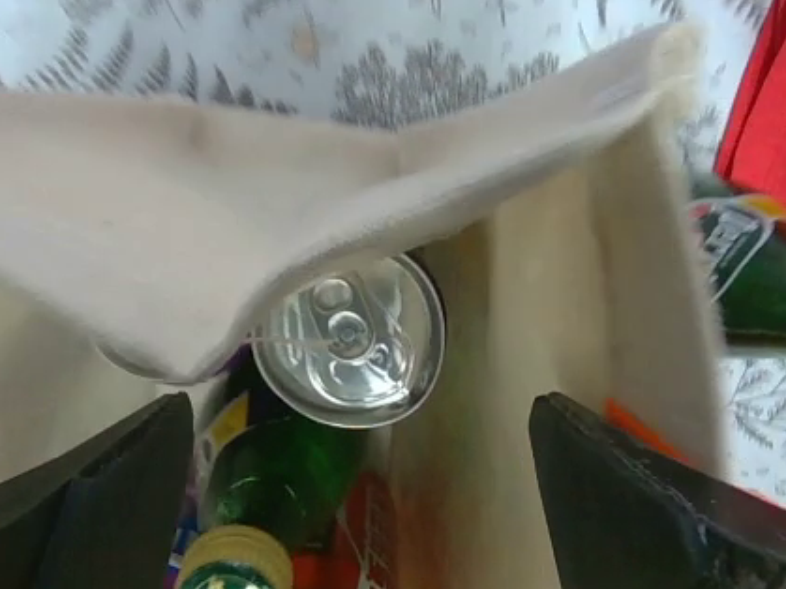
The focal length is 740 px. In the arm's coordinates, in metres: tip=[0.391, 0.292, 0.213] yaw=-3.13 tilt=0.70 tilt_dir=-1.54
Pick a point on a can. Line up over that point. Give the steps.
Can: pixel (351, 349)
Where the gripper would land: (367, 348)
Error right in the picture ~ -0.004 m
Error up in the picture ~ -0.001 m
Picture right, in the arm's axes = (cos(yaw), sin(yaw)) = (cos(-3.13), sin(-3.13)) = (-1.000, -0.012)
Picture up, in the arm's axes = (-sin(yaw), cos(yaw)) = (0.012, -1.000)
Move = error right * picture right + error up * picture up = -0.004 * (-1.000, -0.012) + (-0.001) * (0.012, -1.000) = (0.004, 0.001) m
New position = tip + move = (0.391, 0.292) + (0.004, 0.001) = (0.395, 0.293) m
Distance to move = sqrt(0.004**2 + 0.001**2) = 0.004 m
Lined up already (within 0.02 m)? 0.004 < 0.02, so yes
